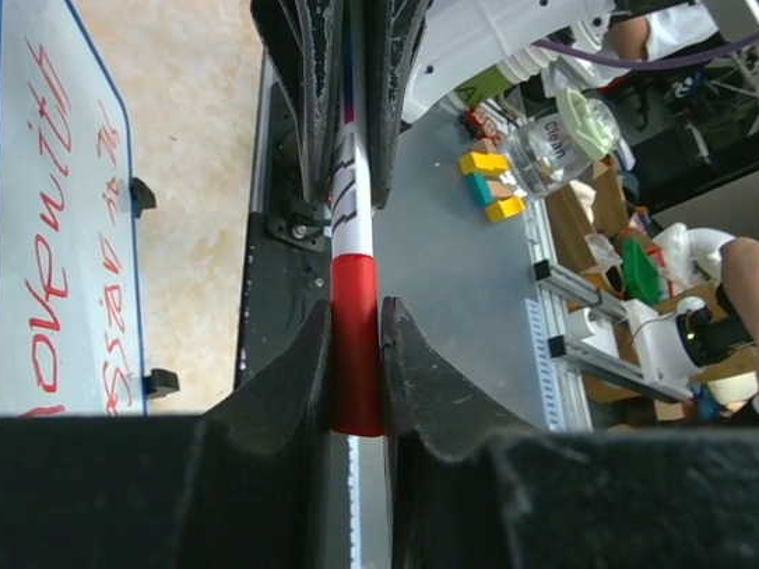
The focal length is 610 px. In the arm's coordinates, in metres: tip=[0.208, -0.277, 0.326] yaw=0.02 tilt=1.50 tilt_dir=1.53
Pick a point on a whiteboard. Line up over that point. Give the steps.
Whiteboard: pixel (56, 299)
Where the gripper would land: (4, 502)
Gap right in the image ~ -0.034 m (measured in the arm's xy plane; from this camera angle, the point appears right of the landing spot)
Gap up in the image ~ 0.064 m
Image right, in the arm's axes = (cos(yaw), sin(yaw)) = (cos(0.02), sin(0.02)) = (1.000, 0.020)
Image up, in the arm's axes = (-sin(yaw), cos(yaw)) = (-0.020, 1.000)
Move = gap right * image right + gap up * image up = -0.034 * (1.000, 0.020) + 0.064 * (-0.020, 1.000) = (-0.035, 0.063) m
Target = tip + move = (0.208, -0.277) + (-0.035, 0.063) = (0.173, -0.214) m
Distance to move = sqrt((-0.035)**2 + 0.063**2) = 0.072 m
Lined up before the move (within 0.02 m)? 0.072 >= 0.02, so no
